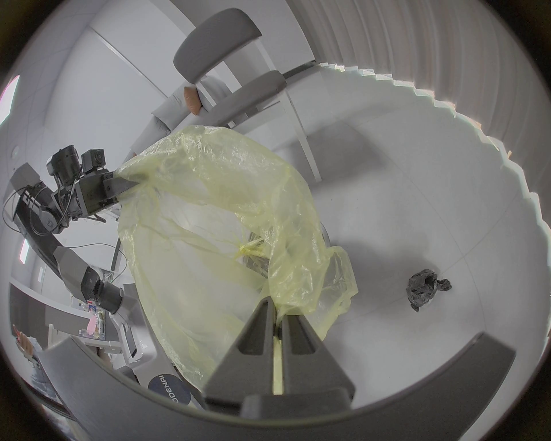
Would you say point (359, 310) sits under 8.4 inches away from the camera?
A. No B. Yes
A. No
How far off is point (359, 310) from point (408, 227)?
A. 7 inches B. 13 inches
B. 13 inches
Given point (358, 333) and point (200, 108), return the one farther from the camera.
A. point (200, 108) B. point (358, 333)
A. point (200, 108)
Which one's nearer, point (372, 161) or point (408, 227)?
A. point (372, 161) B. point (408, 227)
B. point (408, 227)
